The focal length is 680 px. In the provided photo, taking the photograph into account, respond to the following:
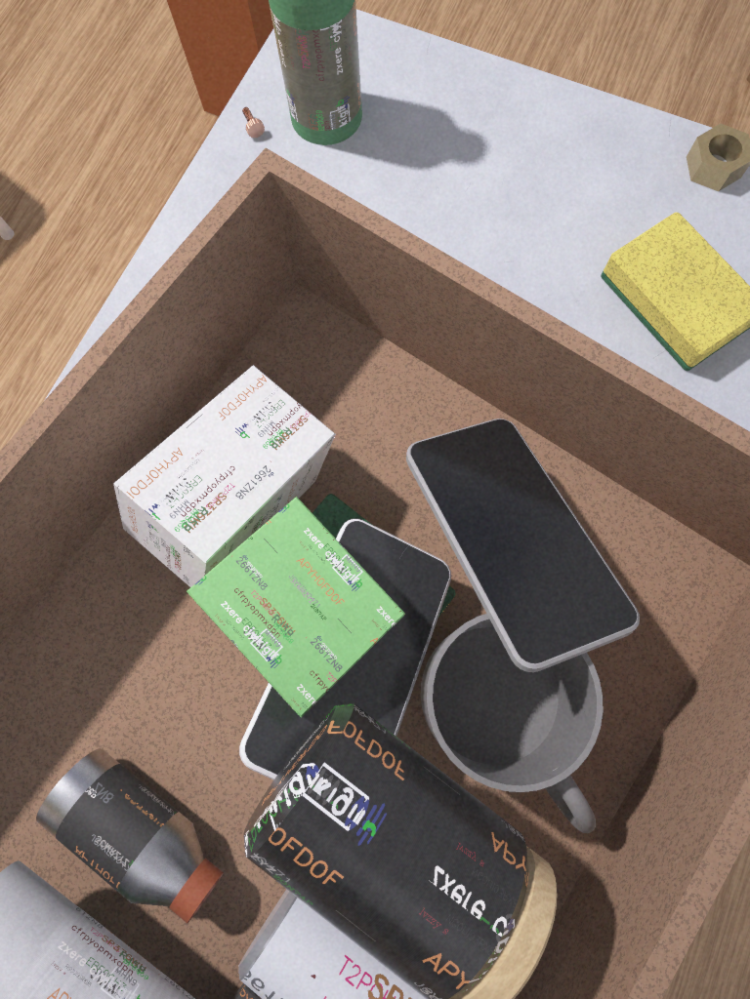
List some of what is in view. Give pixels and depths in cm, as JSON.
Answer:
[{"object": "mug", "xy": [513, 717], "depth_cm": 42.2}, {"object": "nut", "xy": [723, 147], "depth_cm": 52.2}]

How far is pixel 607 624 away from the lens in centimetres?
34.4

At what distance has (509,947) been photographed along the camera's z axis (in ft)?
0.879

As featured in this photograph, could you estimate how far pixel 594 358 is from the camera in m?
0.360

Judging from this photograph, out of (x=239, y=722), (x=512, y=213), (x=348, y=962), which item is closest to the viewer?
(x=348, y=962)

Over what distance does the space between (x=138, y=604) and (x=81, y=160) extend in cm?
147.1

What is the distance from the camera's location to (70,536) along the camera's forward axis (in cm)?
44.1

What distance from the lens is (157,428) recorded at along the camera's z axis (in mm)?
457

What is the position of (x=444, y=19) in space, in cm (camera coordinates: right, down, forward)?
(16.6, -114.3, 161.8)

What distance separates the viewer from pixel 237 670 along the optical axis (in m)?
0.438

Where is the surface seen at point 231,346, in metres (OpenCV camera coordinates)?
(-0.101, -0.108, 0.479)

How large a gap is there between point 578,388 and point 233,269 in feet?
0.729

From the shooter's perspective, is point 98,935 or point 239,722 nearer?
point 98,935

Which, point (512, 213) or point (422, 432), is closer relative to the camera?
point (422, 432)

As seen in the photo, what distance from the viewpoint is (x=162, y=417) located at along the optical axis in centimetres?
45.3

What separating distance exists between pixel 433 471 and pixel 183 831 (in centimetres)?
24.8

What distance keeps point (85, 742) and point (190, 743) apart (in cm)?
6.7

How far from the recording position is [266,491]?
14.82 inches
